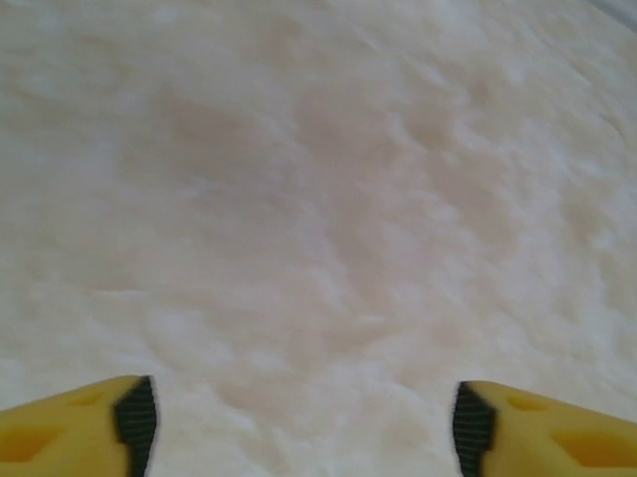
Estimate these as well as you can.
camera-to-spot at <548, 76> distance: 0.368m.
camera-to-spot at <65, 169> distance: 0.221m.
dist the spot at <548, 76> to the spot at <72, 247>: 0.357m.
